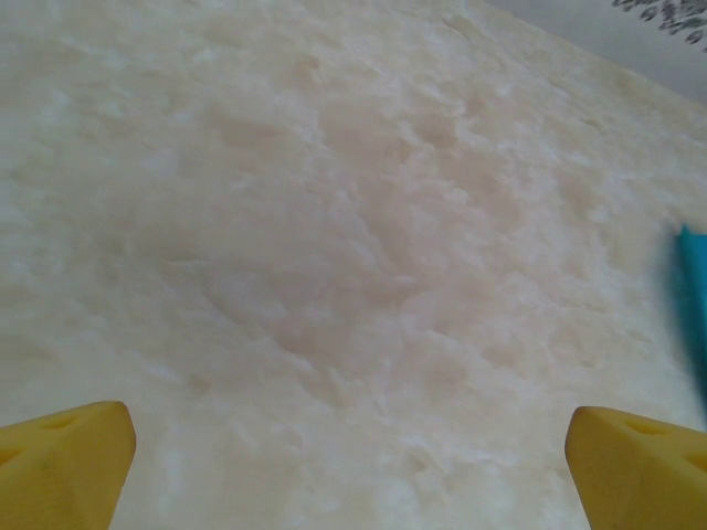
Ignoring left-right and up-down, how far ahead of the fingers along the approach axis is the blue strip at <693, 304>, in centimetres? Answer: approximately 23.3 centimetres
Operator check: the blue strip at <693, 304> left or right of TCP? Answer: right
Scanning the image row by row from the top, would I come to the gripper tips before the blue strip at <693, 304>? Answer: no
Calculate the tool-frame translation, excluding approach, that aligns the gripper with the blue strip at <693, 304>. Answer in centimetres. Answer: right by 27.8 centimetres / down by 10.6 centimetres
